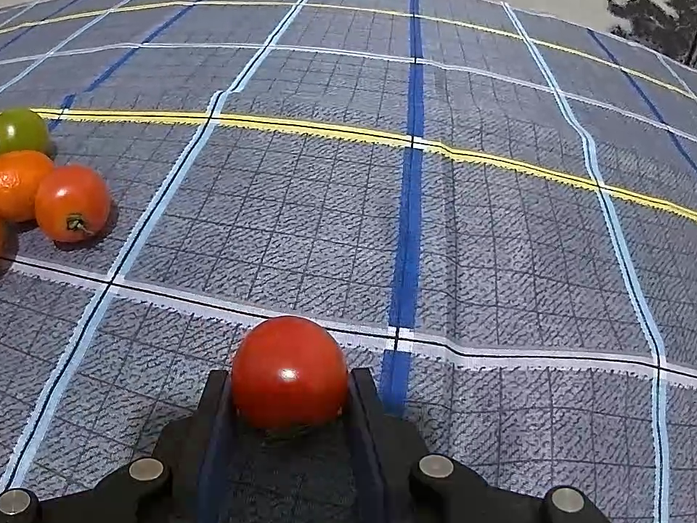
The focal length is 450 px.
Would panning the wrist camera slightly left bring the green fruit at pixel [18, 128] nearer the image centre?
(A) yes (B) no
A
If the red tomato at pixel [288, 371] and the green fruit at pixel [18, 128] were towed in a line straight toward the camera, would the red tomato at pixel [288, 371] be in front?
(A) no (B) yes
B
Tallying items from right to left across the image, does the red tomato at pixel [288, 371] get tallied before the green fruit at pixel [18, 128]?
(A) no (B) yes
B
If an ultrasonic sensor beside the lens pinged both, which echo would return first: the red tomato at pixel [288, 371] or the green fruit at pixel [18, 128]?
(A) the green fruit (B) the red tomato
B
